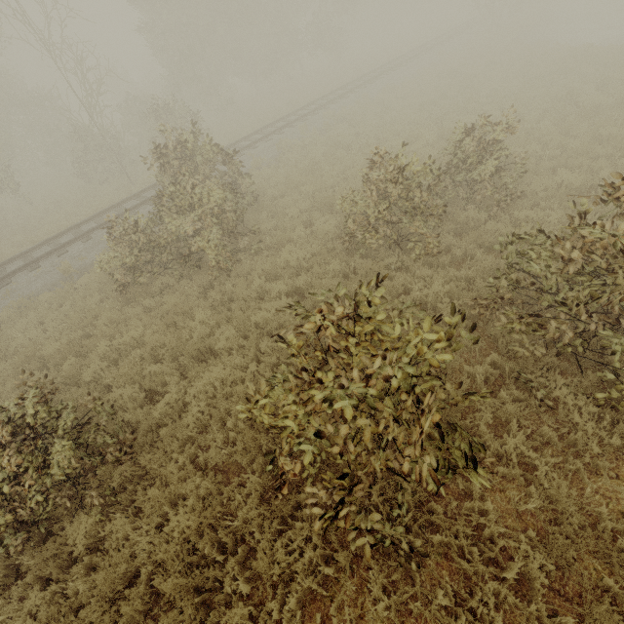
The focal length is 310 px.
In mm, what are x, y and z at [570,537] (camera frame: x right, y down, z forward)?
(3179, 2772, 3832)

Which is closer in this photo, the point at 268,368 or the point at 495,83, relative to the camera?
the point at 268,368

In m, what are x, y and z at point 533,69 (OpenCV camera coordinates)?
(11.56, -12.63, 16.27)

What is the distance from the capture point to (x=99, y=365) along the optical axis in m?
7.44

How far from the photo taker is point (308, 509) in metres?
3.38

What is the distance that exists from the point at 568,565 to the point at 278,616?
3458mm

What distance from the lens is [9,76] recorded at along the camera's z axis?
2055cm

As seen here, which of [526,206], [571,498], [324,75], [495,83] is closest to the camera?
[571,498]

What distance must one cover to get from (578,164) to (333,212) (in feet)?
23.7

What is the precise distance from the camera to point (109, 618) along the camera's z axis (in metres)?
4.20

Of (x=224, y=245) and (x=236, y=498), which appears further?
(x=224, y=245)

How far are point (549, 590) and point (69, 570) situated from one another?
652 cm

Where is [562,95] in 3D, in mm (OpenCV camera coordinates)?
(10057, -8724, 12547)

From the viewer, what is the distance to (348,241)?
836cm

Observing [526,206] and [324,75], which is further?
[324,75]

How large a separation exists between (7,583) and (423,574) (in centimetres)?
631

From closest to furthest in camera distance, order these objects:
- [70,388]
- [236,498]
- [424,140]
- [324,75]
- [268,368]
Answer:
[236,498] < [268,368] < [70,388] < [424,140] < [324,75]

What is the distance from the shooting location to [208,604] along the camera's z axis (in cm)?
423

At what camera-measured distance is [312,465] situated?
16.4 ft

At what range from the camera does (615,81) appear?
39.9 feet

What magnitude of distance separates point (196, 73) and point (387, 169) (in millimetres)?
24348

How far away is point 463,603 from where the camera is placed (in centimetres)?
370
